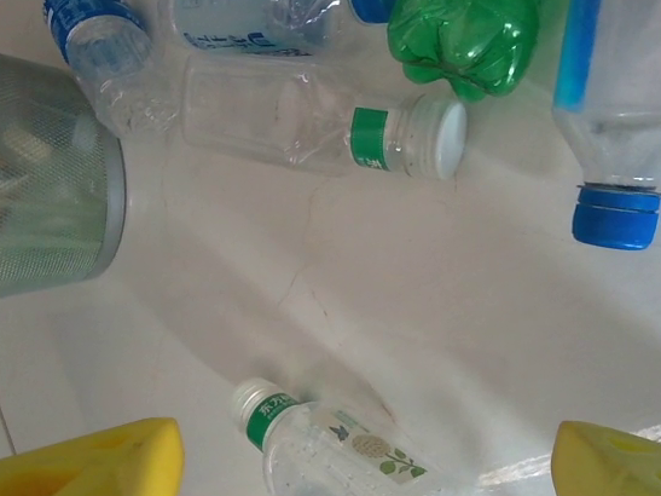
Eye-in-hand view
**Question:** If someone viewed this photo upside down, would the white-capped bottle near (357, 490) look higher than the blue-capped bottle near (642, 81) to them?
Options: no | yes
**Answer:** yes

**Question:** Which of the white-capped bottle near (357, 490) or the blue-capped bottle near (642, 81) sits with a smaller gap to the image's lower border?
Options: the blue-capped bottle | the white-capped bottle
**Answer:** the white-capped bottle

**Question:** If a tool must reach the blue-capped bottle near (642, 81) from the side not facing the leaf-print label near (392, 460), is that right or left, from the camera's view?
Options: left | right
**Answer:** right

**Question:** In a camera frame with z pointing forward, is the z-offset from the white-capped bottle near (357, 490) to the blue-capped bottle near (642, 81) negative or positive?
Options: negative | positive
**Answer:** negative

**Question:** Dragging the mouse pointer from the blue cap near (618, 218) to the white-capped bottle near (357, 490) in this image, which way would it move, left or right?
Options: right | left
**Answer:** left

**Question:** Suppose the blue-capped bottle near (642, 81) stays put and the leaf-print label near (392, 460) is blown toward it. Would the leaf-print label near (392, 460) drift to the right in the photo?
Options: yes | no
**Answer:** yes

